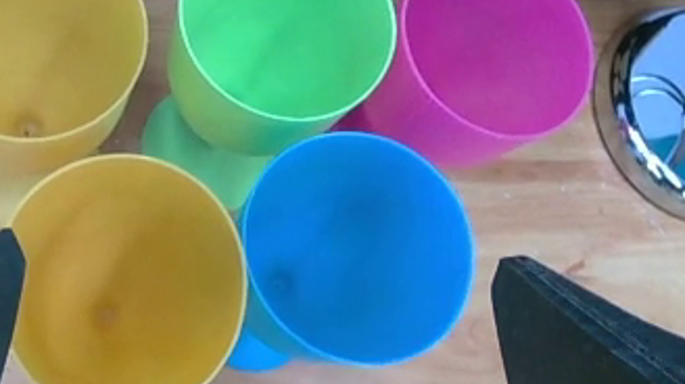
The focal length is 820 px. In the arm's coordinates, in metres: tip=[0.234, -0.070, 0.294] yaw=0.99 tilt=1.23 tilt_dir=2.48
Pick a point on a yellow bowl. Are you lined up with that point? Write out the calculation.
Yellow bowl: at (132, 307)
Where the gripper would land, going straight down: (157, 357)
Gap right in the picture ≈ -0.007 m
Gap up in the picture ≈ 0.025 m
Picture right, in the arm's axes = (cos(yaw), sin(yaw)) = (cos(0.99), sin(0.99)) = (0.549, 0.836)
Picture up, in the arm's axes = (-sin(yaw), cos(yaw)) = (-0.836, 0.549)
Move = gap right × picture right + gap up × picture up = -0.007 × (0.549, 0.836) + 0.025 × (-0.836, 0.549) = (-0.025, 0.008) m
Target = tip + move = (0.234, -0.070) + (-0.025, 0.008) = (0.209, -0.062) m
Distance to move = √((-0.025)² + 0.008²) = 0.026 m
Lined up (within 0.02 m)? 0.026 ≥ 0.02, so no
